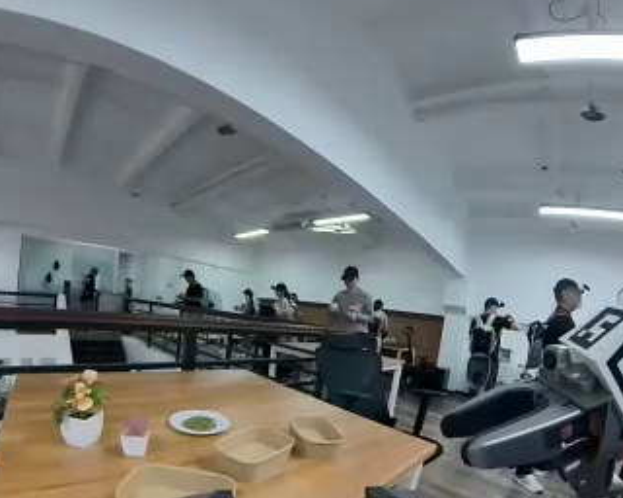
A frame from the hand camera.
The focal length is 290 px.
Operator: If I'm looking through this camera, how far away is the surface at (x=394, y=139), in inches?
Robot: 124.0
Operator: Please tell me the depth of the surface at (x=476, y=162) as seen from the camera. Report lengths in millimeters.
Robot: 3853
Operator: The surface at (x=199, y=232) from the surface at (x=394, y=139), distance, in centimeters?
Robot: 444.2
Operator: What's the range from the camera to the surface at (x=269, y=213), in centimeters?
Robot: 648.3
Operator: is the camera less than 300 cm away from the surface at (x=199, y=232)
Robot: no
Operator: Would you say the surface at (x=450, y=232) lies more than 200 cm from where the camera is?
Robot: yes
